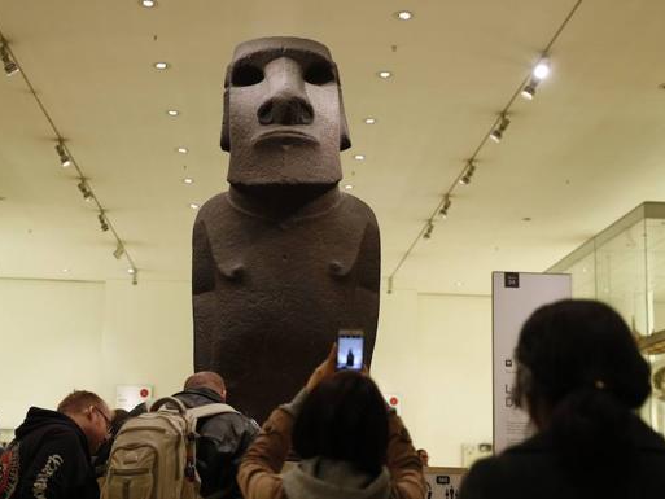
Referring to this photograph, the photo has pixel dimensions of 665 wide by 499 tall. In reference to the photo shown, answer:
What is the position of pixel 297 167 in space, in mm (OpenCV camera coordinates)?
(-174, -405, 4958)

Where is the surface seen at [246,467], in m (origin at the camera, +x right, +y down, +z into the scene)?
(-0.23, 0.59, 2.72)

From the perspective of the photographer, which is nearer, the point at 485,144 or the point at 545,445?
the point at 545,445

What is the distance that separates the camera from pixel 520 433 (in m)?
5.38

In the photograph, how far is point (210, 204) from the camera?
5.39 m

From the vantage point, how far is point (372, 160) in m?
12.0

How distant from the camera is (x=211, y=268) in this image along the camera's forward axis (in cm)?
522

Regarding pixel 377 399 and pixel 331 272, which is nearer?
pixel 377 399

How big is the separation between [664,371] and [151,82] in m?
5.73

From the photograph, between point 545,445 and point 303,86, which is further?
point 303,86

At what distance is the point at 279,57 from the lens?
5.22m

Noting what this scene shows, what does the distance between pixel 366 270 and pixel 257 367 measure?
758 millimetres

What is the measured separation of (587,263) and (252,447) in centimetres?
985

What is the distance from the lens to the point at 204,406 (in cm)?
418

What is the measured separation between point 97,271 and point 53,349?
1874 mm

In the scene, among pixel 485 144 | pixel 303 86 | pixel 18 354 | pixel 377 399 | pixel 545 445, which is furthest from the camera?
pixel 18 354

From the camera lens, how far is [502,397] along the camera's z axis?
5386 millimetres

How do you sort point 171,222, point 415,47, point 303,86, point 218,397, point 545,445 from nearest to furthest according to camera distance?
point 545,445 → point 218,397 → point 303,86 → point 415,47 → point 171,222

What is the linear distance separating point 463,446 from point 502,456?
18.1 metres

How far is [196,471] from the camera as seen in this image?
12.9 ft

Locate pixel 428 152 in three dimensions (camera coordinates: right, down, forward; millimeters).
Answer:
(1123, -1139, 11743)

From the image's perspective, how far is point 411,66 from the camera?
9352mm

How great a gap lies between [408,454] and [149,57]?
7.08 meters
